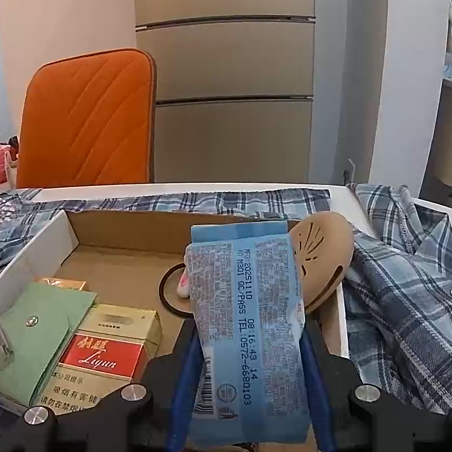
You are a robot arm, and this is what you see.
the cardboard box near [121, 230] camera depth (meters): 0.282
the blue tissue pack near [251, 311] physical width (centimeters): 3.5
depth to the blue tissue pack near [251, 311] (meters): 0.111
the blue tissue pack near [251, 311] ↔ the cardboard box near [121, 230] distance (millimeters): 210
